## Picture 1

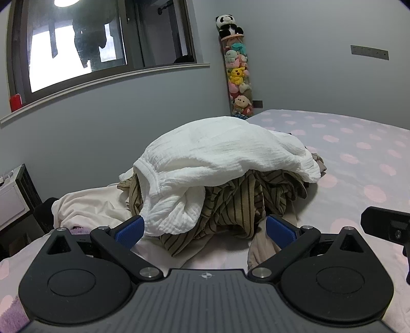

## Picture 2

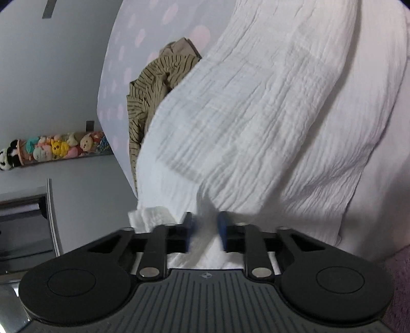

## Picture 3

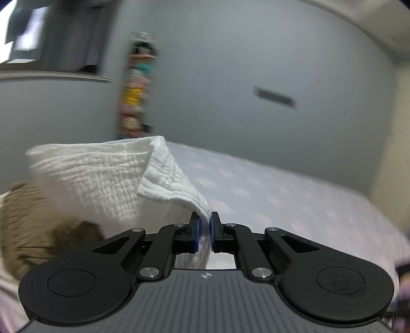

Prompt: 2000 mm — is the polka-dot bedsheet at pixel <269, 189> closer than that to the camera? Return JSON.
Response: {"answer": true}

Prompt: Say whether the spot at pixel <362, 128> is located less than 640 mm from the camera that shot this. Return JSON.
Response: {"answer": false}

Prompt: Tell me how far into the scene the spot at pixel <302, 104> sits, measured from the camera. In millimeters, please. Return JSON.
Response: {"answer_mm": 1660}

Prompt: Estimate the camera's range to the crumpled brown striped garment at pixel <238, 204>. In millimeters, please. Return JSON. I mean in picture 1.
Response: {"answer_mm": 293}

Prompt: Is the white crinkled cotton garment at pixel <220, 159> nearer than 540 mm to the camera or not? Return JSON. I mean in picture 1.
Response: {"answer": true}

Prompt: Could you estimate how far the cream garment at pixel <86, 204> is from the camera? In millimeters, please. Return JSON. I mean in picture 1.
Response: {"answer_mm": 418}

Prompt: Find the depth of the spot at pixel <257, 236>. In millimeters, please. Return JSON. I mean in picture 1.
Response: {"answer_mm": 308}

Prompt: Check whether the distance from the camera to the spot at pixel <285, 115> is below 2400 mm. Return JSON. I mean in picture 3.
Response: {"answer": true}

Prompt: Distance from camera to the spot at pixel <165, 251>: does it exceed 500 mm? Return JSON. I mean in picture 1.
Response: {"answer": false}

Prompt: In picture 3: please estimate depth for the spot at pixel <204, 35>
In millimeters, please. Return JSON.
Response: {"answer_mm": 1610}

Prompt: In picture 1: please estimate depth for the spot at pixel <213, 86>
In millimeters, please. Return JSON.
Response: {"answer_mm": 1845}

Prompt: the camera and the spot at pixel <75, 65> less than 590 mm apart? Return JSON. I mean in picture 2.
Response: {"answer": false}

